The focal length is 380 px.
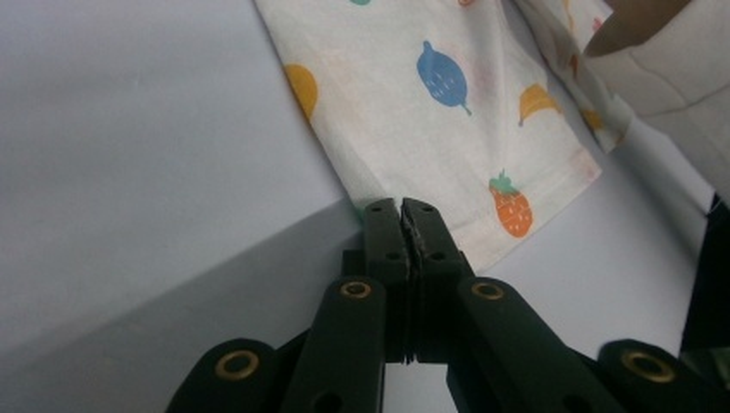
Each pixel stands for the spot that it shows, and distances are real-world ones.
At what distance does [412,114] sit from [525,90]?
8.6 centimetres

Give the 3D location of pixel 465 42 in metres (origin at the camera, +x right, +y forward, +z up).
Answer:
(0.047, 0.173, 0.077)

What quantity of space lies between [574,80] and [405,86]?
0.142 m

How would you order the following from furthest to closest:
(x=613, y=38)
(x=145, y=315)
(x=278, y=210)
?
(x=613, y=38) → (x=278, y=210) → (x=145, y=315)

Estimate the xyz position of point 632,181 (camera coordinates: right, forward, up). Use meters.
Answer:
(0.174, 0.241, 0.016)

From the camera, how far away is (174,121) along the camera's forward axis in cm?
9.1

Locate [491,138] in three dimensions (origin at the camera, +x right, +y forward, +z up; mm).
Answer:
(54, 161, 29)

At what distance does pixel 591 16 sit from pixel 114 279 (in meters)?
0.361

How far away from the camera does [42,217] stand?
0.071 meters

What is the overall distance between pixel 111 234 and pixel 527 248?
0.474 feet

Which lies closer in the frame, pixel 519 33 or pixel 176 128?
pixel 176 128

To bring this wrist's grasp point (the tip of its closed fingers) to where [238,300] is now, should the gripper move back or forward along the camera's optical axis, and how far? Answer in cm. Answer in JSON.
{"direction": "back", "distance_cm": 2.7}

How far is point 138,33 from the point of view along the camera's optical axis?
3.65 inches

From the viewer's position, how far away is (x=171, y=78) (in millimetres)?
94

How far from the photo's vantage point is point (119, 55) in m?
0.088

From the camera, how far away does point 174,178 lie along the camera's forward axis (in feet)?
0.285

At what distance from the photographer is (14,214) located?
69 mm

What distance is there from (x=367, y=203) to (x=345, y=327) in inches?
2.16

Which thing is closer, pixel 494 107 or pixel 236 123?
pixel 236 123

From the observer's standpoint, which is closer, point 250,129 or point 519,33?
point 250,129

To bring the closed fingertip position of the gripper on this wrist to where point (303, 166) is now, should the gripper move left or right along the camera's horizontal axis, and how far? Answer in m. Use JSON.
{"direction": "left", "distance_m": 0.027}

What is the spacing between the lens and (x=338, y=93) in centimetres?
12.1

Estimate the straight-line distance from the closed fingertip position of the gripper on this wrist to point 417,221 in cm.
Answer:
2.4

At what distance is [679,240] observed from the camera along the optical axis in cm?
25.7

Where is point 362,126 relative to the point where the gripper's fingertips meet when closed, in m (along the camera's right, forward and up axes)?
(-0.010, 0.009, 0.034)

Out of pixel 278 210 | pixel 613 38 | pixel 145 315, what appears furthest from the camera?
pixel 613 38

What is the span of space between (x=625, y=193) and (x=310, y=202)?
0.217 m
